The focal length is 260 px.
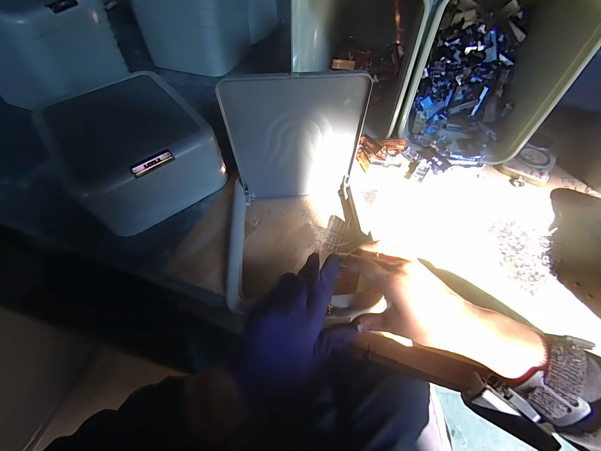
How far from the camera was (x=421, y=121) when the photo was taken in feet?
1.791

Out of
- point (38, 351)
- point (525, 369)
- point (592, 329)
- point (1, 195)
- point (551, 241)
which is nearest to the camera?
point (525, 369)

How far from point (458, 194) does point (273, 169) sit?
32.8 centimetres

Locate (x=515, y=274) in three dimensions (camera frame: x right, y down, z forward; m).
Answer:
(0.303, 0.069, 0.362)

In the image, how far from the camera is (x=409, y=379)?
38.5cm

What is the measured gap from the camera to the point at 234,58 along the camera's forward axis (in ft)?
2.544

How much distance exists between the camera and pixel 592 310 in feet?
1.097

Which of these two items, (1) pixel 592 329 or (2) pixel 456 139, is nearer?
(1) pixel 592 329

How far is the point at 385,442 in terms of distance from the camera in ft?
1.153

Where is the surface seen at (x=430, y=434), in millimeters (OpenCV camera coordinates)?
(179, 288, 354)

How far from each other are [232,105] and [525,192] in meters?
0.511

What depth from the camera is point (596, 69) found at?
73.4 cm

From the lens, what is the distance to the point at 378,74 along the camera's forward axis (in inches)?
26.45

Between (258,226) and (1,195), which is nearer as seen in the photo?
(258,226)

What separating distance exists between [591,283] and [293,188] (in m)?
0.448

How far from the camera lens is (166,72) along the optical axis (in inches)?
29.77

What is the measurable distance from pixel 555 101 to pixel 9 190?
0.943 meters

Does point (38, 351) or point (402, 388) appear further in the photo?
point (38, 351)

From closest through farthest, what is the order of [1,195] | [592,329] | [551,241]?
[592,329] → [551,241] → [1,195]

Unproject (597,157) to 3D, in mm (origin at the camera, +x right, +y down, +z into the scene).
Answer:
(515, -117, 445)

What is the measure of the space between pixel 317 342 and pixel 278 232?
190 mm

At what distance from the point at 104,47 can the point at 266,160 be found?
21.90 inches

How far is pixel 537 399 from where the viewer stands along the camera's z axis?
0.204 metres
